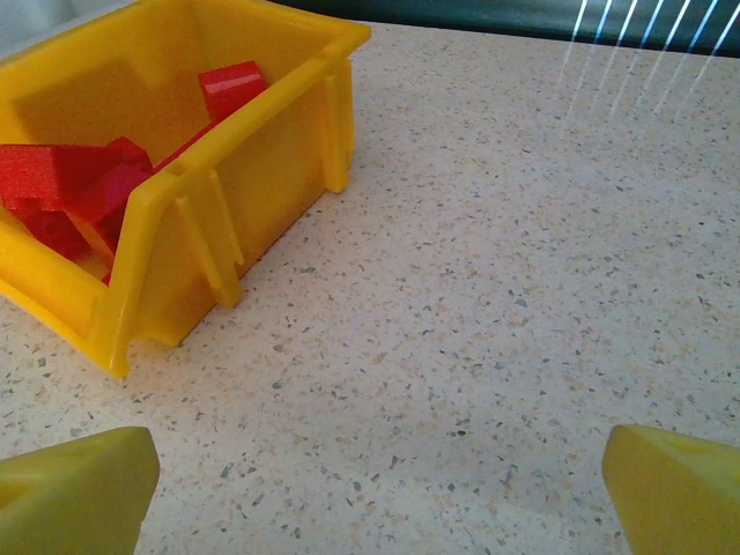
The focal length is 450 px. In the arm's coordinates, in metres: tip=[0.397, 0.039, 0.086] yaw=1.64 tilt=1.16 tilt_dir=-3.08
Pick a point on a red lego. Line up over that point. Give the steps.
Red lego: pixel (229, 87)
Where the gripper would land: (375, 531)
Error right in the picture ~ -0.076 m
Error up in the picture ~ 0.203 m
Picture right, in the arm's axes = (cos(yaw), sin(yaw)) = (cos(1.64), sin(1.64)) = (-0.069, 0.998)
Picture up, in the arm's axes = (-sin(yaw), cos(yaw)) = (-0.998, -0.069)
Move = error right * picture right + error up * picture up = -0.076 * (-0.069, 0.998) + 0.203 * (-0.998, -0.069) = (-0.197, -0.090) m
Target = tip + move = (0.397, 0.039) + (-0.197, -0.090) = (0.200, -0.051) m
Distance to move = sqrt((-0.197)**2 + (-0.090)**2) = 0.217 m
Lined up already (within 0.02 m)? 0.217 >= 0.02, so no
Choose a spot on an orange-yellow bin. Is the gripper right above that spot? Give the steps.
Orange-yellow bin: pixel (113, 78)
Where the gripper would land: (375, 531)
Error right in the picture ~ -0.129 m
Error up in the picture ~ 0.189 m
Picture right, in the arm's axes = (cos(yaw), sin(yaw)) = (cos(1.64), sin(1.64)) = (-0.069, 0.998)
Picture up, in the arm's axes = (-sin(yaw), cos(yaw)) = (-0.998, -0.069)
Move = error right * picture right + error up * picture up = -0.129 * (-0.069, 0.998) + 0.189 * (-0.998, -0.069) = (-0.180, -0.142) m
Target = tip + move = (0.397, 0.039) + (-0.180, -0.142) = (0.217, -0.103) m
Distance to move = sqrt((-0.180)**2 + (-0.142)**2) = 0.229 m
Lined up (within 0.02 m)? 0.229 >= 0.02, so no
